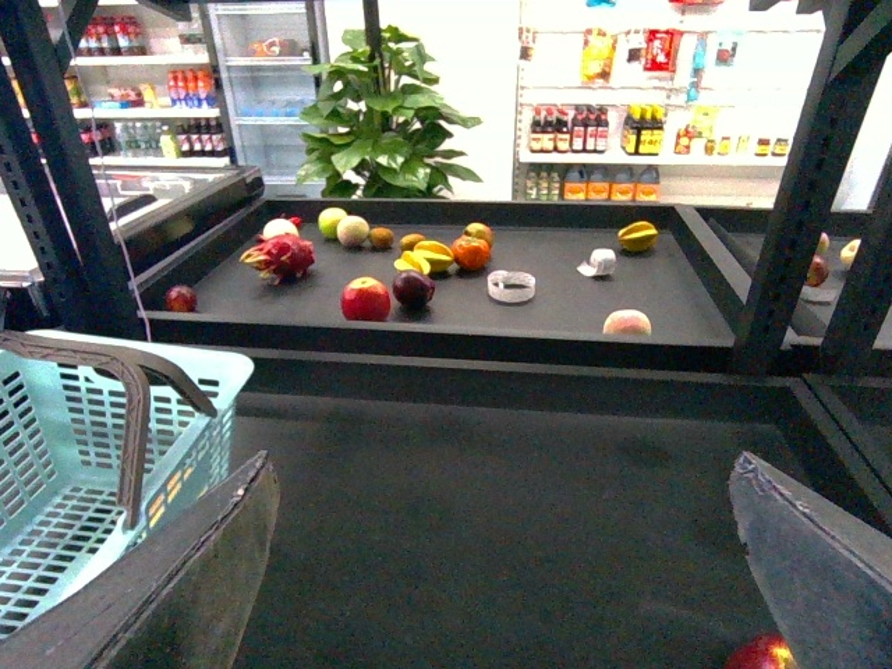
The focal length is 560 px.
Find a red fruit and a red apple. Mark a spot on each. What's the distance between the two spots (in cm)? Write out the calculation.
Red fruit: at (283, 257), depth: about 115.7 cm
Red apple: at (364, 298), depth: about 100.4 cm
Difference across the image: about 21.6 cm
Depth difference = 115.7 - 100.4 = 15.3 cm
Total distance = sqrt(difference across the image^2 + depth difference^2) = sqrt(21.6^2 + 15.3^2) = 26.5 cm
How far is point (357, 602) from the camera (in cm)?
55.1
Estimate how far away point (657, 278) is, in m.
1.18
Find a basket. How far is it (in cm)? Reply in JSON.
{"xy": [106, 452], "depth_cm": 67.0}
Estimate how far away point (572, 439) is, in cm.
75.6
